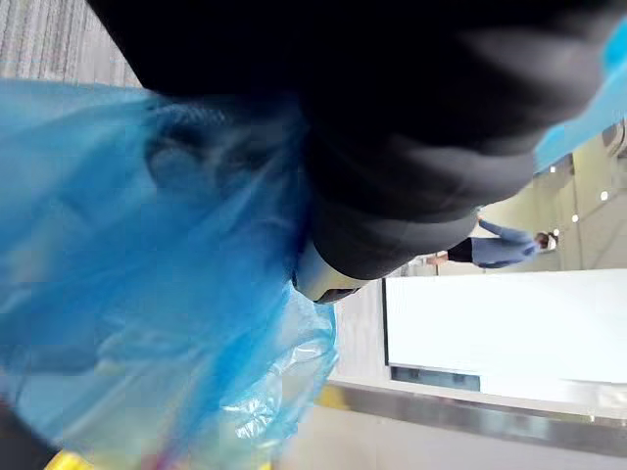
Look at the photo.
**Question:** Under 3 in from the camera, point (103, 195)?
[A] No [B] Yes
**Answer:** [A]

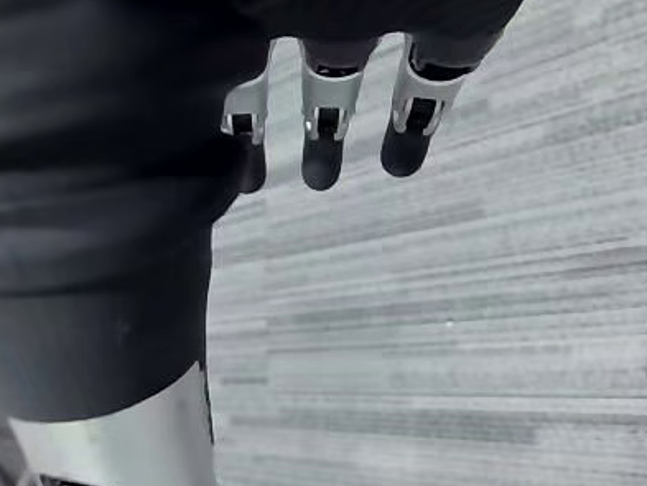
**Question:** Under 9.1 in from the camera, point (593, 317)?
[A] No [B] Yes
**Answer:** [A]

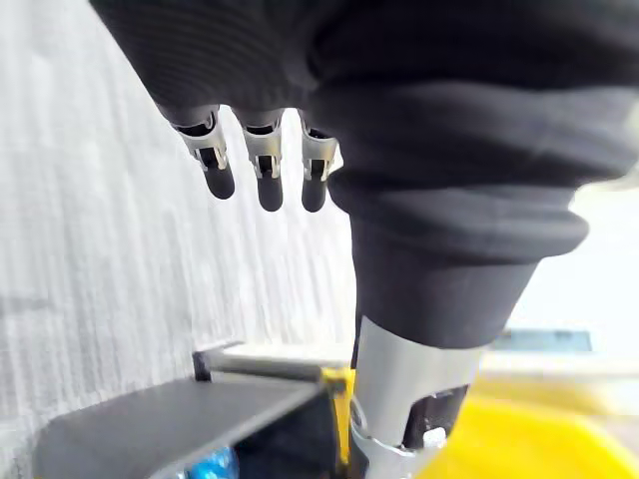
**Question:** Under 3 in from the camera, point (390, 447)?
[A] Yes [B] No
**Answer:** [B]

